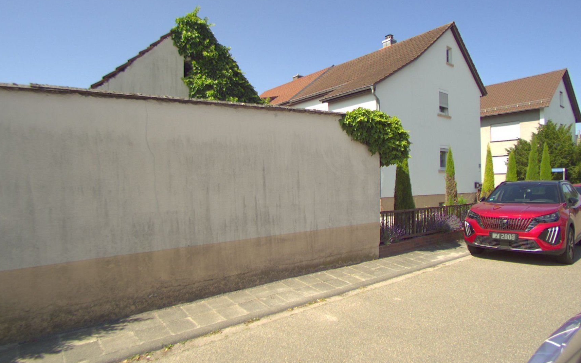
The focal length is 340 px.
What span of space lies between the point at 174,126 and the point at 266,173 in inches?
58.5

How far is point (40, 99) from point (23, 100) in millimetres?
140

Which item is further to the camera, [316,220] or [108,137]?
[316,220]

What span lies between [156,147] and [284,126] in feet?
6.63

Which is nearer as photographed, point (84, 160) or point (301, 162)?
point (84, 160)

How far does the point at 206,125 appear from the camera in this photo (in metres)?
4.46

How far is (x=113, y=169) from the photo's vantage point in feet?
12.3

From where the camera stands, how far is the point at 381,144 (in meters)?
6.49

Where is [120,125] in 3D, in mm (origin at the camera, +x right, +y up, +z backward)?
(-1927, 614, -3783)

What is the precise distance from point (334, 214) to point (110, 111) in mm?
3784

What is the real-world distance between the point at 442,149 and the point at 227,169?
47.9 feet

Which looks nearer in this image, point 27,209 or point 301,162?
point 27,209

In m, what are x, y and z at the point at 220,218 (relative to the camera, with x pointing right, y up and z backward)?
(-0.95, -0.48, -4.55)

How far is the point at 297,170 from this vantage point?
5421 mm

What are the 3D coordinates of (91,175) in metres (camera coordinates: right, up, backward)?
(-2.15, 0.06, -3.61)

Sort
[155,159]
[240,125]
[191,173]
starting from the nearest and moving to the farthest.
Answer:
[155,159], [191,173], [240,125]

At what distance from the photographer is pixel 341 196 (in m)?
6.03

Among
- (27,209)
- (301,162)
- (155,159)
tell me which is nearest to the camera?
(27,209)

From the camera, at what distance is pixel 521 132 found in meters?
28.2

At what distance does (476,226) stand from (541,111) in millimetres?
26694

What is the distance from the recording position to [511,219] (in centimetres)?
645

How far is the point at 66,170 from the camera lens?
3462 millimetres

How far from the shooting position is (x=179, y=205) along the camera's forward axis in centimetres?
421
